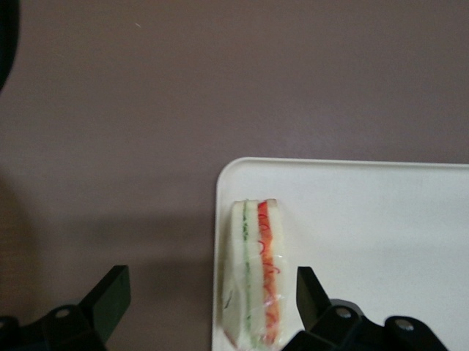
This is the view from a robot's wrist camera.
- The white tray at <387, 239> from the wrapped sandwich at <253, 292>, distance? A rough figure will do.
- 170 mm
